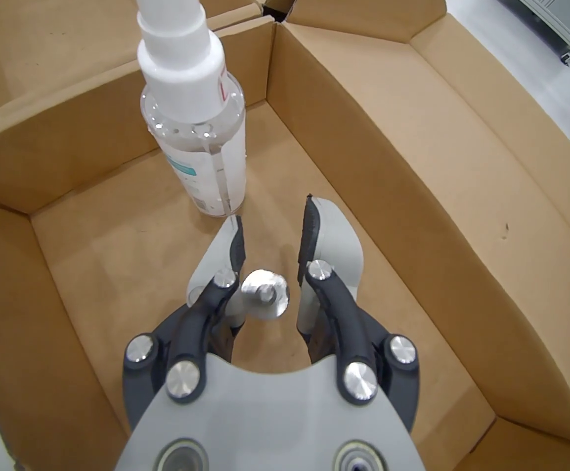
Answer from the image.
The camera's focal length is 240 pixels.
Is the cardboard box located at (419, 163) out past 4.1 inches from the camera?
yes
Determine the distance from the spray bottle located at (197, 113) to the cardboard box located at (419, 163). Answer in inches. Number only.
4.8
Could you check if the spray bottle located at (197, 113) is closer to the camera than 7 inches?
yes
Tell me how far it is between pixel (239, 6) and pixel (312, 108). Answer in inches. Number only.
3.7
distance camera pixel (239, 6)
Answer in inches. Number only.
6.1
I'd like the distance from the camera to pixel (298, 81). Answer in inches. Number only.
6.2
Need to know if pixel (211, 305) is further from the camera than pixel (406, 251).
no
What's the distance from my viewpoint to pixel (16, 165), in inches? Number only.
4.7
